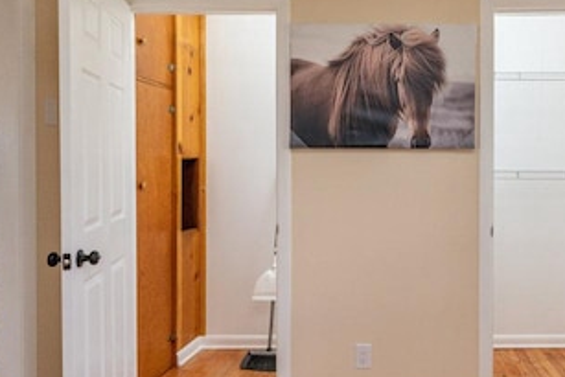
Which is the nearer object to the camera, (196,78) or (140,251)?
(140,251)

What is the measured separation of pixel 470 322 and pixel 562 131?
167 cm

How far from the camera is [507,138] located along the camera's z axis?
3.52 m

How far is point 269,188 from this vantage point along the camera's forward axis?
3.92 m

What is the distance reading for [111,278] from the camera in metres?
2.58

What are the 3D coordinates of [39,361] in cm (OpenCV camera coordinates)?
(-107, 79, 281)

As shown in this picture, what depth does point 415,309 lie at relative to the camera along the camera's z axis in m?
2.68

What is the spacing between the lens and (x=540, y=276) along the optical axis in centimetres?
350

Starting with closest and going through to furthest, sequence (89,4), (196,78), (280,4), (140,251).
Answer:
(89,4)
(280,4)
(140,251)
(196,78)

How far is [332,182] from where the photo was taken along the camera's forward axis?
274cm

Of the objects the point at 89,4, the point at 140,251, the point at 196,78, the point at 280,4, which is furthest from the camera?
the point at 196,78

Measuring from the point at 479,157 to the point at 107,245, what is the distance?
175cm

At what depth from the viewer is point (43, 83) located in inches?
111

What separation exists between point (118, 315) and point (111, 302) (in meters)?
0.13

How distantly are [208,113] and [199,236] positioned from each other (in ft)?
2.85

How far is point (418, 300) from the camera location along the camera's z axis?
268 cm

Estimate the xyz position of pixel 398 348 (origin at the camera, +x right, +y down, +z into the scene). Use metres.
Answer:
(0.60, 0.82, 2.70)

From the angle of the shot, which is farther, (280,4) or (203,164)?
(203,164)

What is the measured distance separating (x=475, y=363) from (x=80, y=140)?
6.72 ft

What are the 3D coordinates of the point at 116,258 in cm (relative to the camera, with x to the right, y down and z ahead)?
(-71, 31, 266)

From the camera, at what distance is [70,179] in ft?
6.87

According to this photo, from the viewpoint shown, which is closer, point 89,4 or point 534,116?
point 89,4

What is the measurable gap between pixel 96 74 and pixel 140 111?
825mm
